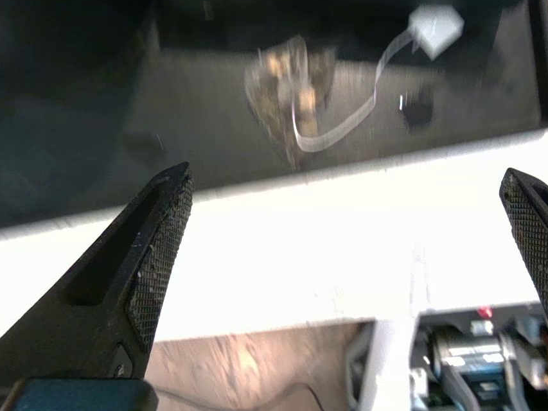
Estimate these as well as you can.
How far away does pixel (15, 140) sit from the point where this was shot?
22.9 centimetres
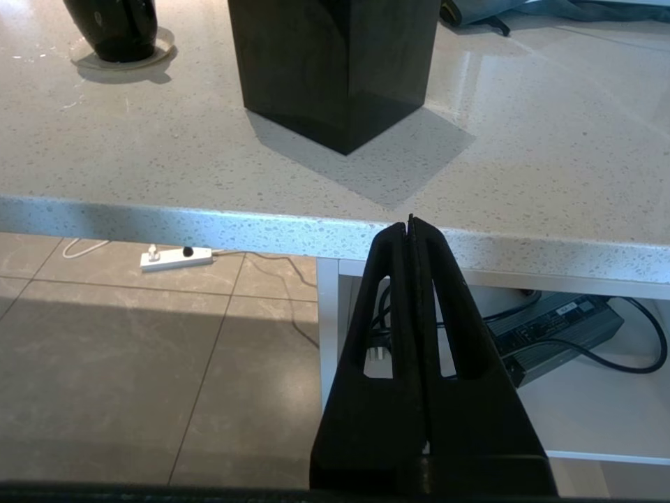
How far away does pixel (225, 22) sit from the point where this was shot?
61.5 centimetres
